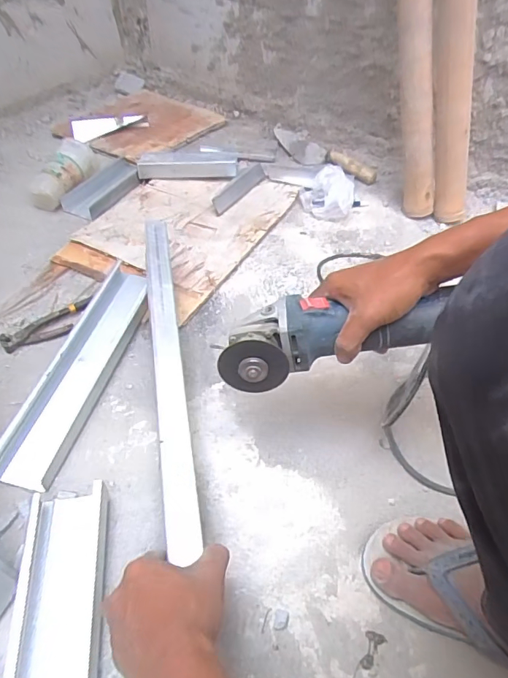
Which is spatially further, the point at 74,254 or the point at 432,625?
the point at 74,254

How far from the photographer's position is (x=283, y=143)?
1128 millimetres

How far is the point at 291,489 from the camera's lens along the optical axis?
1.804ft

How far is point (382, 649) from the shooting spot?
1.460 ft

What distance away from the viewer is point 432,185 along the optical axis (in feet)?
2.957

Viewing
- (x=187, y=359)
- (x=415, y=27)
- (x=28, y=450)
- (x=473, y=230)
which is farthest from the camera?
(x=415, y=27)

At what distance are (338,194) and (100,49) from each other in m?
0.922

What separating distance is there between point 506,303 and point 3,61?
1.384 metres

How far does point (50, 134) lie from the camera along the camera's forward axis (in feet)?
3.892

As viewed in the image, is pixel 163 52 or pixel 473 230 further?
pixel 163 52

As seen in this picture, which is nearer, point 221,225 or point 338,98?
point 221,225

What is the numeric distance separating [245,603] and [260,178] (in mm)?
835

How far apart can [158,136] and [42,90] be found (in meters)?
0.379

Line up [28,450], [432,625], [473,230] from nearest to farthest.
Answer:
1. [473,230]
2. [432,625]
3. [28,450]

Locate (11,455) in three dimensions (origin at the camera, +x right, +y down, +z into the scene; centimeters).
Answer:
(-30.7, 14.7, 56.8)

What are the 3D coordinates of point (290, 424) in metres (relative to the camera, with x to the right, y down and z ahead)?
(0.050, 0.116, 0.610)

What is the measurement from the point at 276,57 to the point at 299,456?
3.321 feet

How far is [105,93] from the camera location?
134.9 centimetres

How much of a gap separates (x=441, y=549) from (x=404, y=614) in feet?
0.253

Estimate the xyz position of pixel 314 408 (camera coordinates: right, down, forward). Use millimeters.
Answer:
(86, 97, 629)

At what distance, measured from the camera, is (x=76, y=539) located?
1.627 feet

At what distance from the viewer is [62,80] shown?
125.7 centimetres

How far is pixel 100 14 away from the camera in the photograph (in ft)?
4.163
